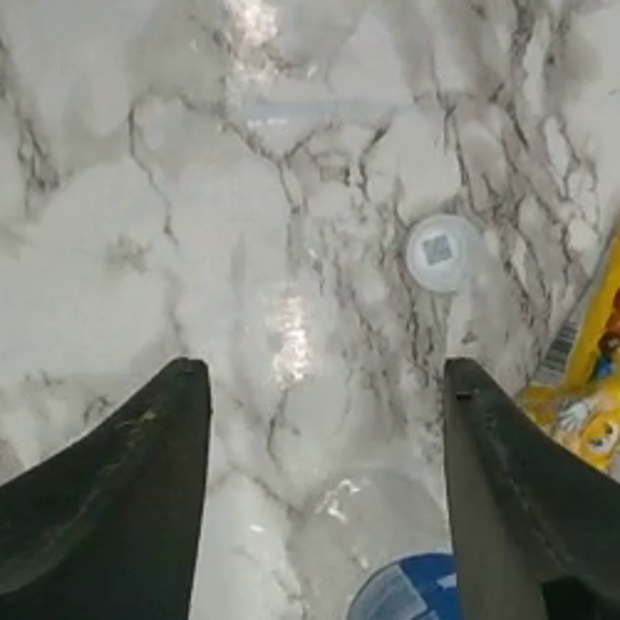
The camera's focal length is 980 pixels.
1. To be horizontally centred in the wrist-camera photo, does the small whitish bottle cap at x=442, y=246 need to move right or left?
left
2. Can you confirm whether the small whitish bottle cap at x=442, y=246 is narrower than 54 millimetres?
yep
